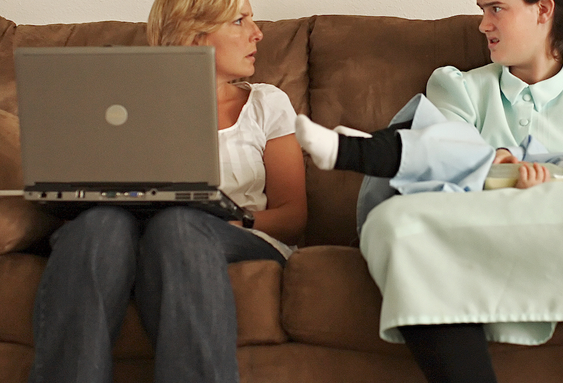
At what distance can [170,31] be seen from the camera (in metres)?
2.00

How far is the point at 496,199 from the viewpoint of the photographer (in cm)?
148

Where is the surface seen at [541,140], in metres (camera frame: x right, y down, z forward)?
(0.50, -0.10, 1.89)

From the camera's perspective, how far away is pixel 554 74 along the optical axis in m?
1.98

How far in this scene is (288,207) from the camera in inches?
74.8

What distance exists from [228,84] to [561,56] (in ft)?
2.24

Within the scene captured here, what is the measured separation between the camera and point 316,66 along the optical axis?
2.24 meters

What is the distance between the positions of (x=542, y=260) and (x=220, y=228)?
0.52m

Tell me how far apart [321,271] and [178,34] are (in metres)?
0.63

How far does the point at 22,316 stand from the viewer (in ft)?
5.48

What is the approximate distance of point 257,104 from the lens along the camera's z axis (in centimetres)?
202

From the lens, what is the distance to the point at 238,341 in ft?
5.35

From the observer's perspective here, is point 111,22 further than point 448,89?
Yes

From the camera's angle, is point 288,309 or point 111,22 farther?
point 111,22

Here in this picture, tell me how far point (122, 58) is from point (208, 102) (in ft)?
0.46

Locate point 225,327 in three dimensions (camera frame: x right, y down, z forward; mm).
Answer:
(-80, 199, 1531)

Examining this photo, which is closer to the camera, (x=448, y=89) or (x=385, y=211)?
(x=385, y=211)

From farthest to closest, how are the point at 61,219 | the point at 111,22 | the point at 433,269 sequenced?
1. the point at 111,22
2. the point at 61,219
3. the point at 433,269

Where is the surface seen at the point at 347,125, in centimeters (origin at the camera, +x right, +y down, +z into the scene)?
(14, -14, 217)

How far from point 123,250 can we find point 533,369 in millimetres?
652

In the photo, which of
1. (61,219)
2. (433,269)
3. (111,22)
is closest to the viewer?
(433,269)

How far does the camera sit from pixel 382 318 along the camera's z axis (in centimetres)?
148

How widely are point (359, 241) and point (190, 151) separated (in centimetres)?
30
